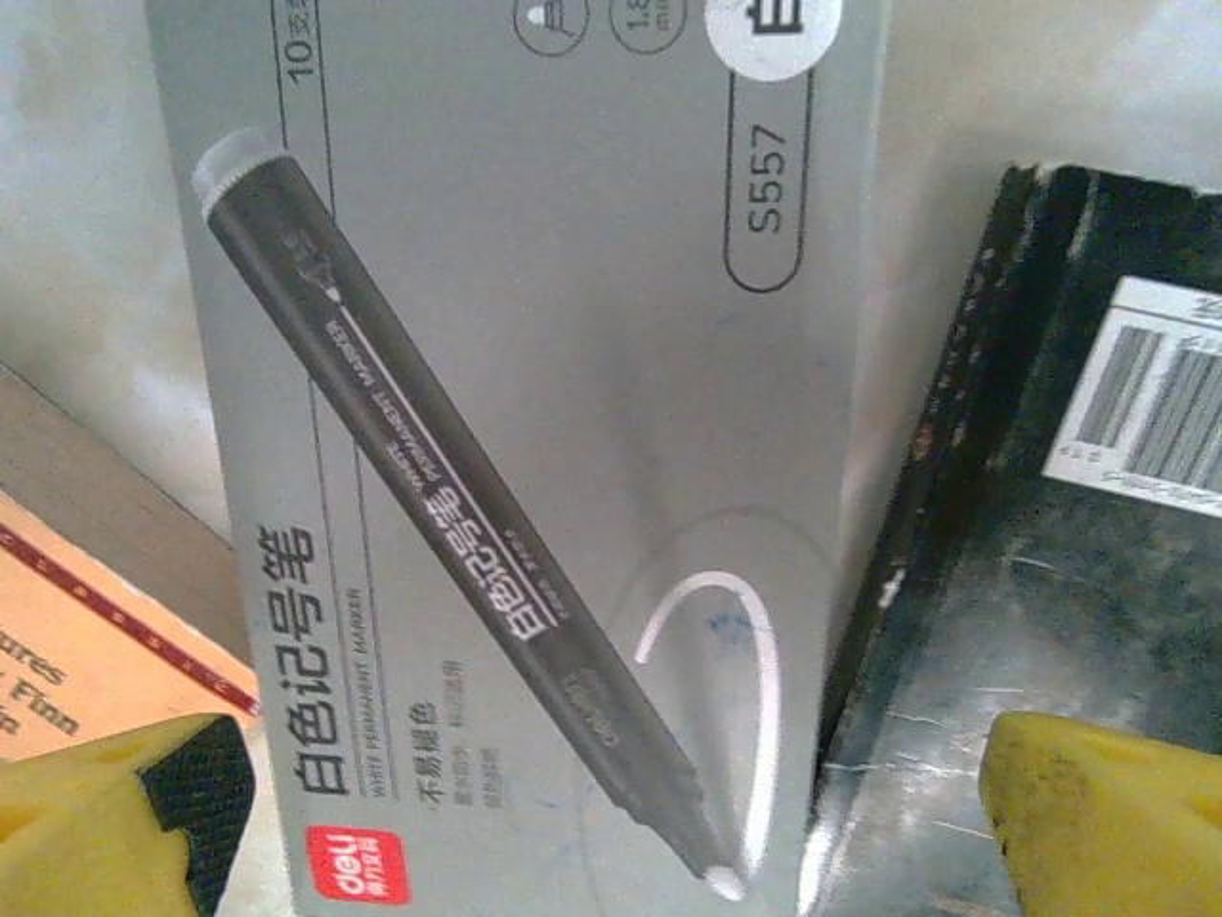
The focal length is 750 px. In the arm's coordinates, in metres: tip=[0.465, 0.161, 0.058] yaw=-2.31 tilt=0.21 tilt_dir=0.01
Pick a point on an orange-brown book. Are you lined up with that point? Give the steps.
Orange-brown book: at (86, 610)
Spot straight below the gripper: (626, 699)
Gap right in the image: about -0.094 m
Gap up in the image: about 0.001 m
Image right, in the arm's axes = (cos(yaw), sin(yaw)) = (cos(-2.31), sin(-2.31)) = (-0.674, -0.739)
Image up, in the arm's axes = (-sin(yaw), cos(yaw)) = (0.739, -0.674)
Move = gap right * image right + gap up * image up = -0.094 * (-0.674, -0.739) + 0.001 * (0.739, -0.674) = (0.064, 0.069) m
New position = tip + move = (0.465, 0.161) + (0.064, 0.069) = (0.529, 0.230) m
Length of the move = sqrt(0.064^2 + 0.069^2) = 0.094 m
Lined up (within 0.02 m)? 0.094 >= 0.02, so no
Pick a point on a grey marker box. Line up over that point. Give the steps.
Grey marker box: at (535, 440)
Spot straight below the gripper: (626, 699)
Gap right in the image: about -0.012 m
Gap up in the image: about 0.037 m
Image right, in the arm's axes = (cos(yaw), sin(yaw)) = (cos(-2.31), sin(-2.31)) = (-0.674, -0.739)
Image up, in the arm's axes = (-sin(yaw), cos(yaw)) = (0.739, -0.674)
Move = gap right * image right + gap up * image up = -0.012 * (-0.674, -0.739) + 0.037 * (0.739, -0.674) = (0.035, -0.016) m
New position = tip + move = (0.465, 0.161) + (0.035, -0.016) = (0.500, 0.145) m
Length of the move = sqrt(0.035^2 + (-0.016)^2) = 0.038 m
Lined up before the move (within 0.02 m)? 0.038 >= 0.02, so no
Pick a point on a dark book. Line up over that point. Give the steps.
Dark book: at (1070, 554)
Spot straight below the gripper: (626, 699)
Gap right in the image: about 0.064 m
Gap up in the image: about 0.014 m
Image right, in the arm's axes = (cos(yaw), sin(yaw)) = (cos(-2.31), sin(-2.31)) = (-0.674, -0.739)
Image up, in the arm's axes = (-sin(yaw), cos(yaw)) = (0.739, -0.674)
Move = gap right * image right + gap up * image up = 0.064 * (-0.674, -0.739) + 0.014 * (0.739, -0.674) = (-0.033, -0.057) m
New position = tip + move = (0.465, 0.161) + (-0.033, -0.057) = (0.432, 0.104) m
Length of the move = sqrt((-0.033)^2 + (-0.057)^2) = 0.066 m
Lined up before the move (within 0.02 m)? 0.066 >= 0.02, so no
